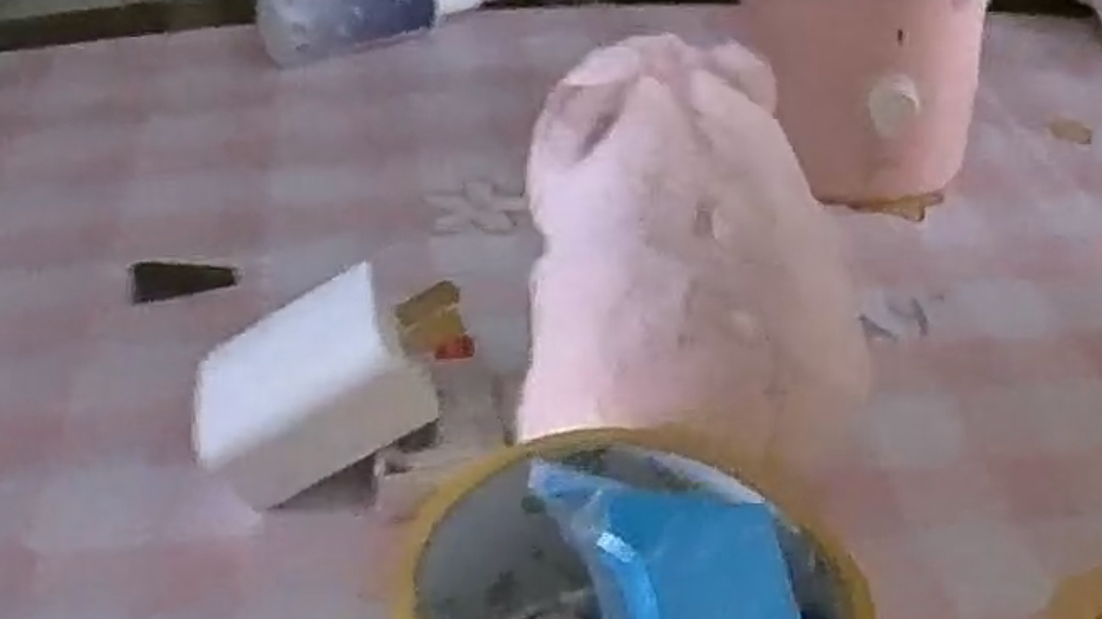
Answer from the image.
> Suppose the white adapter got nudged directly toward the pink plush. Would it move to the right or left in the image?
Right
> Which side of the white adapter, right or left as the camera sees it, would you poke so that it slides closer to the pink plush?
Left
